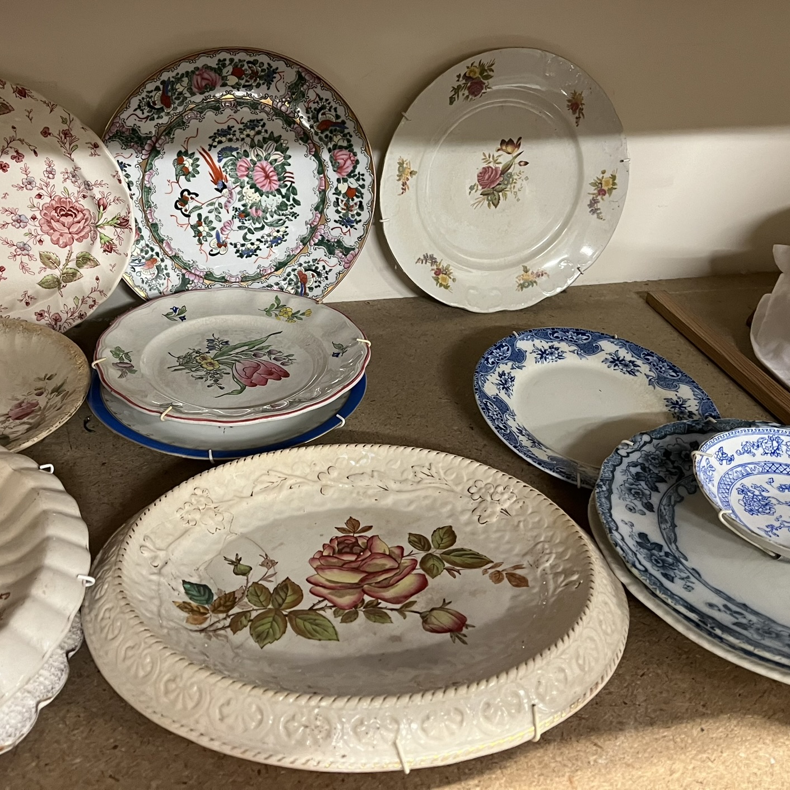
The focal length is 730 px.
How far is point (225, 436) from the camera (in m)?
0.802
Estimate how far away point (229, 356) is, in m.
0.885
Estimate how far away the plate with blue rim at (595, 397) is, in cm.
91.8
